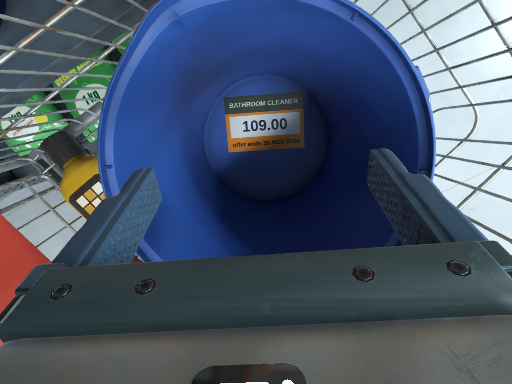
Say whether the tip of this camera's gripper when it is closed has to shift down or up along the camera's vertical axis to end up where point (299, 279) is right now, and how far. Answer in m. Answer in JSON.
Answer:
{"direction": "down", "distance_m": 0.029}

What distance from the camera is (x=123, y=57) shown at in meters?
0.187

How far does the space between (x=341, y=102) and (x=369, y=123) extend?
5.4cm

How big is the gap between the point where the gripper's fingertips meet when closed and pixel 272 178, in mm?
253

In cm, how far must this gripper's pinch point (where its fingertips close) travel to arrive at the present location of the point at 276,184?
25.6

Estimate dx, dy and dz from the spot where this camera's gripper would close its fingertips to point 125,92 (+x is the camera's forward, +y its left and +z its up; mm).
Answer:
(41, 89, 57)

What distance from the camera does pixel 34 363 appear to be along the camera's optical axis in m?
0.058

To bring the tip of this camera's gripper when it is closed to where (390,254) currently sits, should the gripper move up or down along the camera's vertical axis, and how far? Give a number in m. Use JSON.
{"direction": "down", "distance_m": 0.024}

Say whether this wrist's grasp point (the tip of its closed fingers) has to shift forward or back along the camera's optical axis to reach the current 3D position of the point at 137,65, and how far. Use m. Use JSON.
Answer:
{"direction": "forward", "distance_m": 0.035}

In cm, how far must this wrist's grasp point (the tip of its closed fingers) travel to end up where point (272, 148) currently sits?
24.7

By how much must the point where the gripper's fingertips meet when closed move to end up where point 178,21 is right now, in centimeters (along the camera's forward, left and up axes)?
(2.6, 5.0, 9.6)

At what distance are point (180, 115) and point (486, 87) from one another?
91.6cm

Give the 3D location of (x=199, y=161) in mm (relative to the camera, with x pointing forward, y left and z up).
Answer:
(383, 70, 38)

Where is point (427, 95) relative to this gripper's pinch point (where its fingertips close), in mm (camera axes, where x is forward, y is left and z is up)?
(24, -102, 50)

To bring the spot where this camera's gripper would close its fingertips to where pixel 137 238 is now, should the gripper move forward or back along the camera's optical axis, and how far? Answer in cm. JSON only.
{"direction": "back", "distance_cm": 2.8}

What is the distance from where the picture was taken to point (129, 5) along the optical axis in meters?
0.316

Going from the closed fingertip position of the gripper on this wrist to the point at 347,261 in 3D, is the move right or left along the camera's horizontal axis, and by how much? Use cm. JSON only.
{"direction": "right", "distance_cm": 1.9}

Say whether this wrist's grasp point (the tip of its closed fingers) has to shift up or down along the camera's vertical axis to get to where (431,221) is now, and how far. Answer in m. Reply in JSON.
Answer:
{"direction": "down", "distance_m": 0.019}

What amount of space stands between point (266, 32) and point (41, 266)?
222 millimetres

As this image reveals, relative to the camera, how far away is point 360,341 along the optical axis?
5.5 cm
